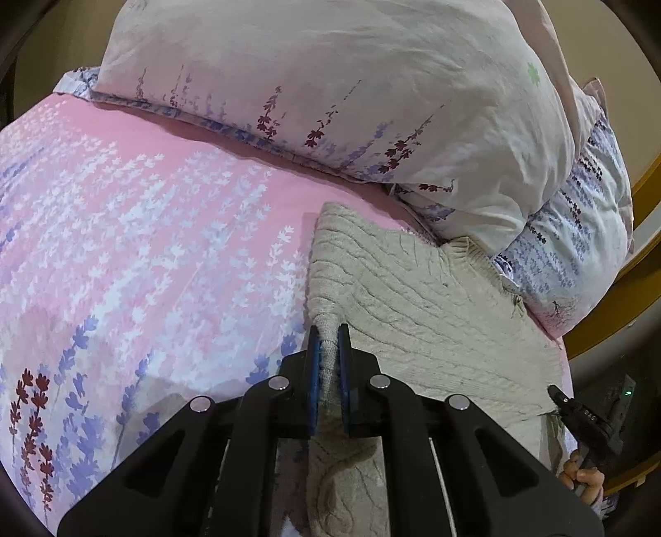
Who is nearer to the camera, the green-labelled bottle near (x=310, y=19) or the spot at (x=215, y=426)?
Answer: Green-labelled bottle not found.
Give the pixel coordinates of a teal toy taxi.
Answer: Teal toy taxi not visible.
Does the spot at (x=269, y=197) appear closer to the camera than the spot at (x=302, y=449) in this picture? (yes/no)
Answer: No.
